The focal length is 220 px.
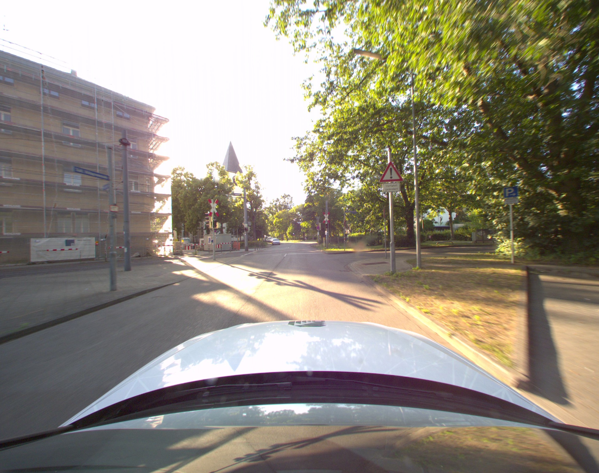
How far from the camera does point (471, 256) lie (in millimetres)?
11707

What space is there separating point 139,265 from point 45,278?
4688 mm

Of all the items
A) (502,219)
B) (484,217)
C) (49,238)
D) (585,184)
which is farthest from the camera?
(49,238)

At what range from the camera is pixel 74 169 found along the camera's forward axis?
19.7ft

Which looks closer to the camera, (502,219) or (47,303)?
(47,303)

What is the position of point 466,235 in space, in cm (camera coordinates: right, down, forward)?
(2301, 11, 3170)

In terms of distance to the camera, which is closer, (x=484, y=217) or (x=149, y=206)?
(x=484, y=217)

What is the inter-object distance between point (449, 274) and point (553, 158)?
6.40 m

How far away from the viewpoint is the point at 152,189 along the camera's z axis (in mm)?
24330

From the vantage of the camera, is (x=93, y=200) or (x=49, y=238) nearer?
(x=49, y=238)

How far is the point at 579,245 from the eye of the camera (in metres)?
8.07

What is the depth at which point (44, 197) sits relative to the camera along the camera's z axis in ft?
57.0

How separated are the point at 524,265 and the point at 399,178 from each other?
572 cm

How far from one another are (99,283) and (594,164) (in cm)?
1821

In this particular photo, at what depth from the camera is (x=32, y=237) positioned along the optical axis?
58.8 ft

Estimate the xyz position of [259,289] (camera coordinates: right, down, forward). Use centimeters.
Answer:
(-135, 165, 693)

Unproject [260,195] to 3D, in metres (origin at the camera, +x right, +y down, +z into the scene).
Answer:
(-9.46, -8.57, 48.74)

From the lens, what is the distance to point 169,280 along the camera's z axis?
9.12 metres

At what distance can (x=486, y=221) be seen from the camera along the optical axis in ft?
37.1

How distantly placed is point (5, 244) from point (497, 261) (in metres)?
31.4

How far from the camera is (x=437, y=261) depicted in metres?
10.5

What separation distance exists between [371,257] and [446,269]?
21.8ft

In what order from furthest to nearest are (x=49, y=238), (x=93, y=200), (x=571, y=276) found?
(x=93, y=200) → (x=49, y=238) → (x=571, y=276)
